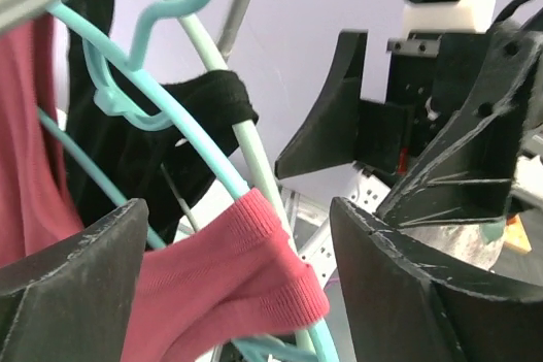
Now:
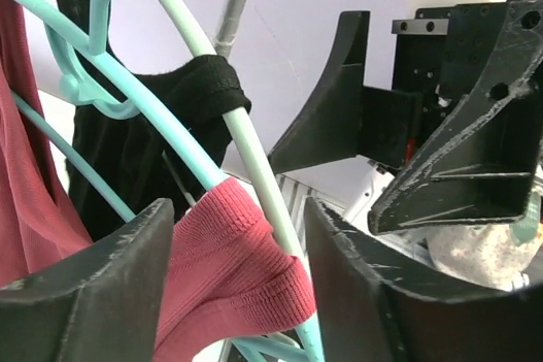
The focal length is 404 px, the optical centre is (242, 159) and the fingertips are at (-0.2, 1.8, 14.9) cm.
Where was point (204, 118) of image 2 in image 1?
[215, 127]
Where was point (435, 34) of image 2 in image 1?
[427, 55]
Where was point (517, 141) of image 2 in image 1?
[498, 152]
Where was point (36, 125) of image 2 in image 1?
[51, 132]
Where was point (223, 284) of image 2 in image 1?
[242, 286]
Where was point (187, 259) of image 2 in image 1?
[206, 262]
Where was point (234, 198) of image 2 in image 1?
[259, 206]
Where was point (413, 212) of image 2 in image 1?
[411, 214]
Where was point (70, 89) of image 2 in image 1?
[108, 100]
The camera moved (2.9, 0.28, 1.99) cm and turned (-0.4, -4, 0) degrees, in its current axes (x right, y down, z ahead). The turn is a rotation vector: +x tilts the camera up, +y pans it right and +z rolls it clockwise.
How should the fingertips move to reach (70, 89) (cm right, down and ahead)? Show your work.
Match in image 1: (108, 100)
Lens distortion: small
With the camera's turn undone = (108, 100) rotated by (0.4, 4, 0) degrees = (139, 98)
Shift in x = 139 − 70 = 69 px
Pixels from centre = 139 − 242 = -103 px
Depth = (focal length × move right − pixels from centre × move ahead) ÷ shift = (404 × 2.9 − (-103) × 1.99) ÷ 69 = (1171.6 − (-204.97)) ÷ 69 = 1376.57 ÷ 69 = 20.0 cm
Right of the camera = (x − centre x) × depth ÷ focal length = (70 − 242) × 20.0 ÷ 404 = -8.5 cm
Down from the camera = (y − centre y) × depth ÷ focal length = (89 − 159) × 20.0 ÷ 404 = -3.5 cm
Offset = (right, down, depth) − fingertips = (-8.5, -3.5, 20.0) − (-0.2, 1.8, 14.9) = (-8.3, -5.3, 5.1) cm
Between the fingers? no
